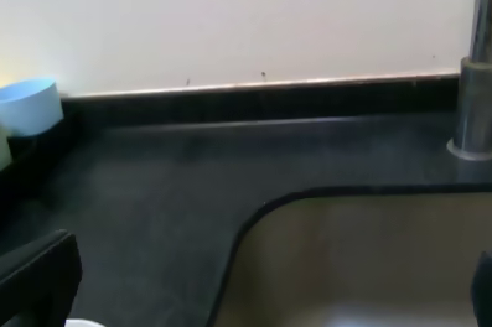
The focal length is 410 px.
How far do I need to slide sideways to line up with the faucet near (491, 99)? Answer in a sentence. The TCP must translate sideways to align with the faucet near (491, 99), by 19.1 cm to the right.
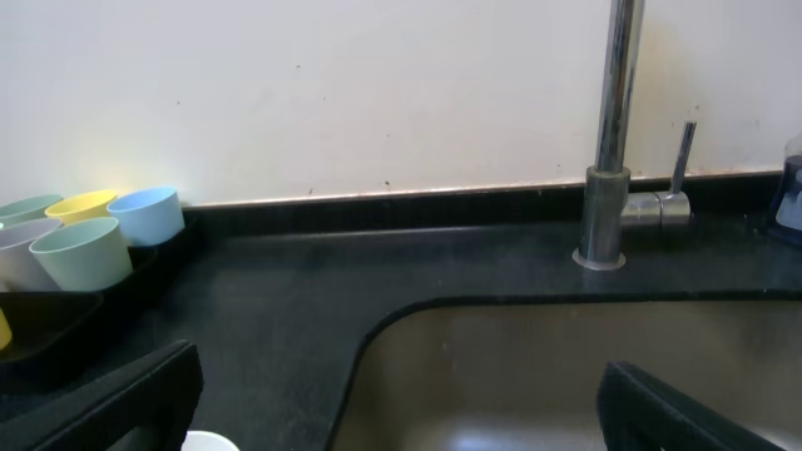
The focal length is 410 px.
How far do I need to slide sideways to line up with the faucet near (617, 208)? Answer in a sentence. The TCP must translate sideways to align with the faucet near (617, 208), by 19.1 cm to the right.
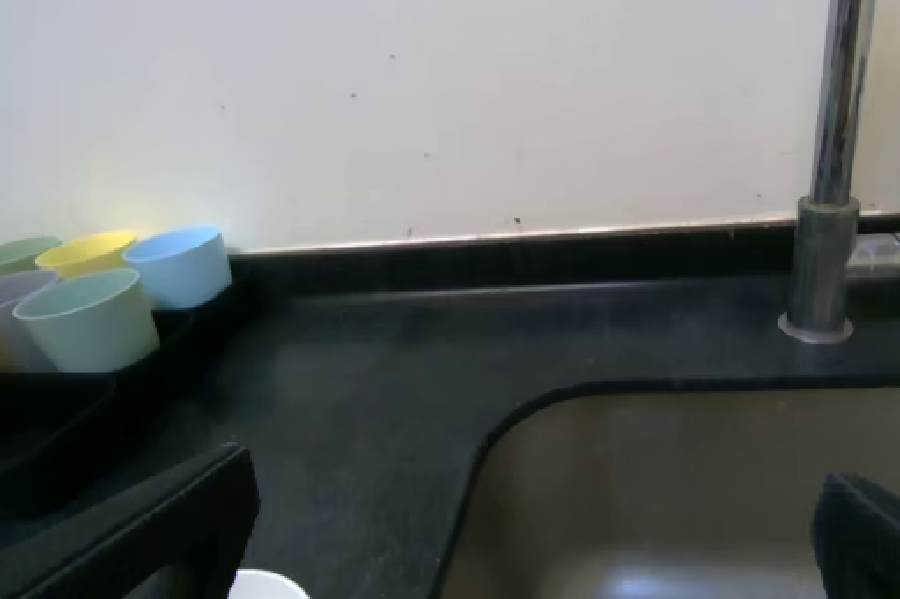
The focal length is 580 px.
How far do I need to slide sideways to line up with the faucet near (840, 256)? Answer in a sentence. The TCP must translate sideways to align with the faucet near (840, 256), by 19.0 cm to the right.
